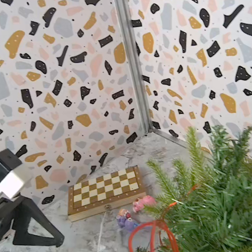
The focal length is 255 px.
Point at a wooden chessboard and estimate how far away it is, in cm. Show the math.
Pixel: (104, 192)
Edges: (68, 204), (142, 180)
Apparent span = sqrt((142 - 68)^2 + (204 - 180)^2) = 78 px
Actual span: about 23.9 cm
Depth = focal length * actual span / apparent span = 255 * 23.9 / 78 = 78.1 cm
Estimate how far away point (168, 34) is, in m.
0.76
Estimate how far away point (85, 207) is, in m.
0.76
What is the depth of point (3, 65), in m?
0.71
